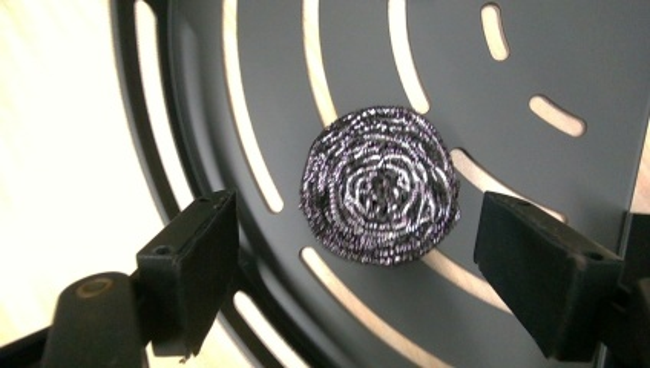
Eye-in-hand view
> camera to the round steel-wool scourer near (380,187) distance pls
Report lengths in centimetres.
The round steel-wool scourer near (380,187) sits about 11 cm away.
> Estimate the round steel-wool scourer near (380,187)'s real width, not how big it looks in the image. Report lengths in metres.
It measures about 0.06 m.
